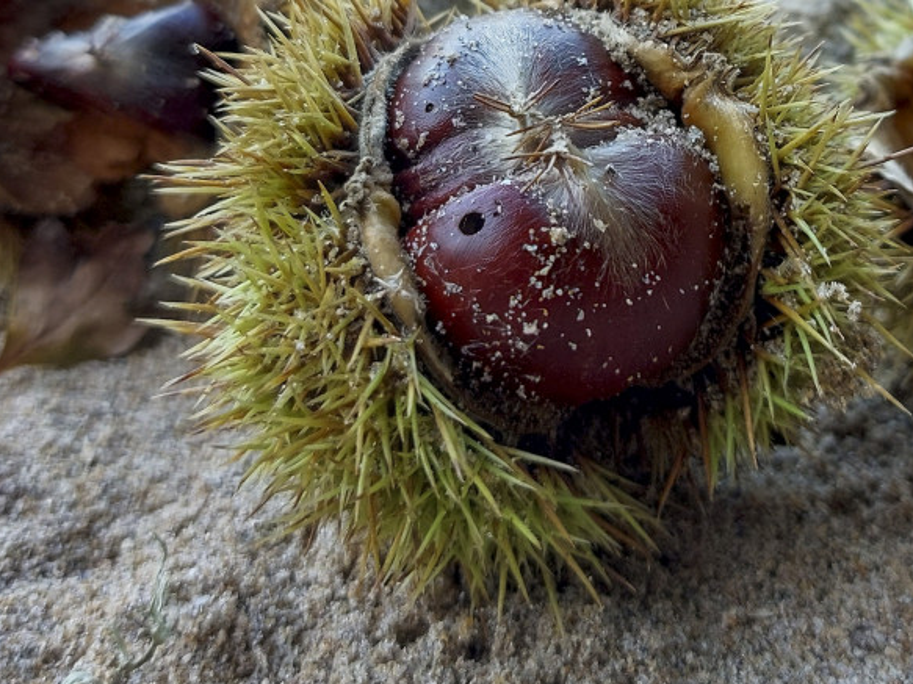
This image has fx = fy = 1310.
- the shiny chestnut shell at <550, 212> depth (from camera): 9.5cm
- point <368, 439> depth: 9.4cm
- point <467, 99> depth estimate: 9.9cm
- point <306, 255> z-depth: 9.4cm
